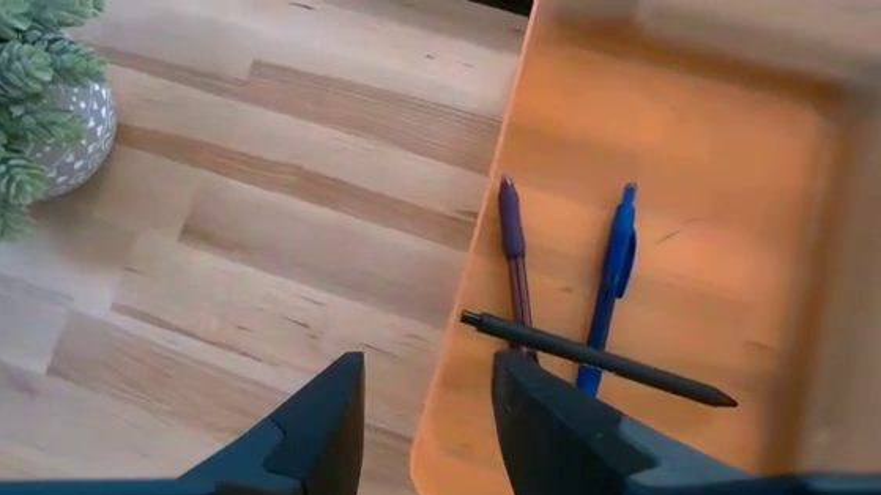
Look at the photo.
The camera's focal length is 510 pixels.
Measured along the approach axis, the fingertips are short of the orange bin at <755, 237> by 17 cm.
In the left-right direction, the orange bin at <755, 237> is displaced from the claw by 19 cm right.
